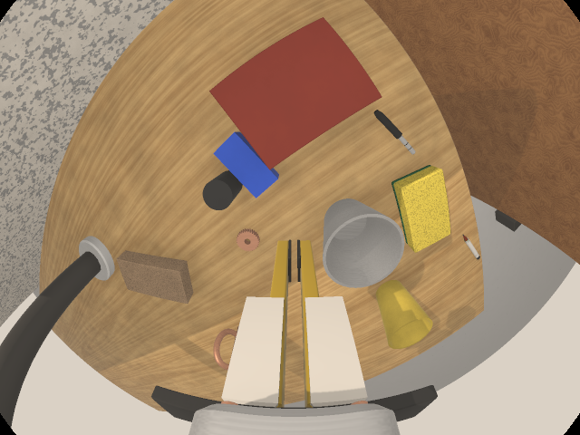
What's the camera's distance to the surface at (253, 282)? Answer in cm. 31.0
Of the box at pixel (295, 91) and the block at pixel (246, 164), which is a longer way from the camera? block
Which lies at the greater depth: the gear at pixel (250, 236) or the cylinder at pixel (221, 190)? gear
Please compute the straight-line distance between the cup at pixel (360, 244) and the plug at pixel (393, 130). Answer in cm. 14.5
